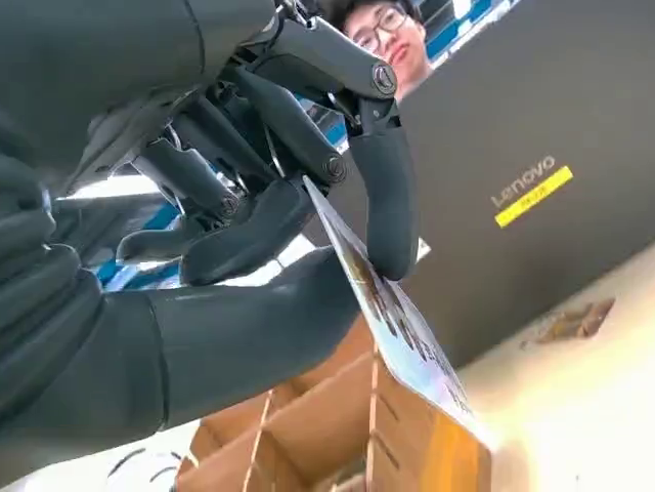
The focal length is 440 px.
I'd like to know which is nearer the camera: pixel 540,306 or pixel 279,452.
[1] pixel 540,306
[2] pixel 279,452
=> [2] pixel 279,452
Okay, pixel 351,214 versus pixel 491,85: which one's closer to the camera?
[1] pixel 351,214
[2] pixel 491,85
=> [2] pixel 491,85
Estimate the real-world distance between pixel 491,85 and pixel 652,83.
[1] 8.8 cm
[2] 6.0 cm
[3] 12.7 cm
[4] 18.4 cm
=> [3] 12.7 cm
Which is nearest the camera out of pixel 587,174 and pixel 353,458?
[1] pixel 587,174
[2] pixel 353,458
=> [2] pixel 353,458
the camera and pixel 652,83 more than 80 cm apart?
[1] Yes
[2] No
=> [2] No
